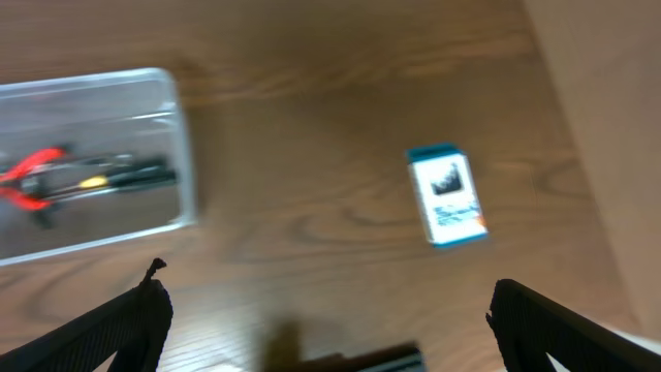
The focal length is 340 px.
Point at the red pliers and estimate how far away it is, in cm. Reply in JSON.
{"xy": [44, 155], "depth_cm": 42.9}
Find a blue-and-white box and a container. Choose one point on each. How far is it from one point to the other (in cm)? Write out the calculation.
Blue-and-white box: pixel (448, 203), depth ≈ 47.2 cm
Container: pixel (104, 114), depth ≈ 44.3 cm
Gap across the image ≈ 48.3 cm
Depth gap = 47.2 − 44.3 = 2.9 cm
Total distance = √(gap across the image² + depth gap²) = √(48.3² + 2.9²) = 48.4 cm
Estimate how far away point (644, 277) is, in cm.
48.5
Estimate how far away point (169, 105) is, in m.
0.46
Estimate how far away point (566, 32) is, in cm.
52.5
